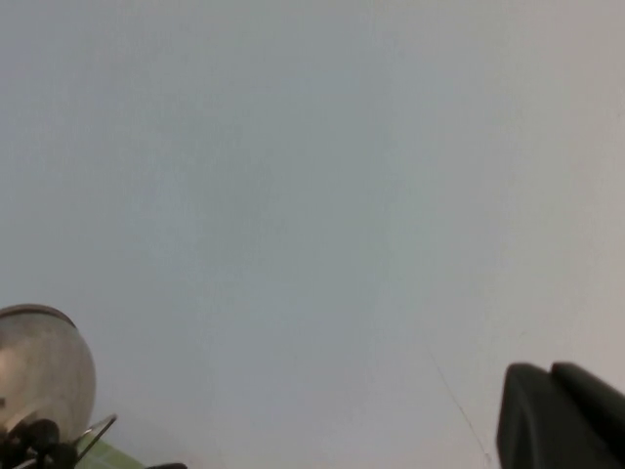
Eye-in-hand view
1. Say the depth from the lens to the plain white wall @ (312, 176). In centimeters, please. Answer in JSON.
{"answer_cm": 58.5}
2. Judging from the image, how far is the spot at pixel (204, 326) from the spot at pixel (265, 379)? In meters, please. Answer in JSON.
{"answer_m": 0.089}
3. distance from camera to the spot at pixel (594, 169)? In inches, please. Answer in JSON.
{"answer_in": 19.5}
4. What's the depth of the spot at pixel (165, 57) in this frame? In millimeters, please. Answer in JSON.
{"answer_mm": 618}
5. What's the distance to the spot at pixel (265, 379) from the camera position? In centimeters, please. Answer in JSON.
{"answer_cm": 63.1}
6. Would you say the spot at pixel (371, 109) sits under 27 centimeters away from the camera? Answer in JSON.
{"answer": false}
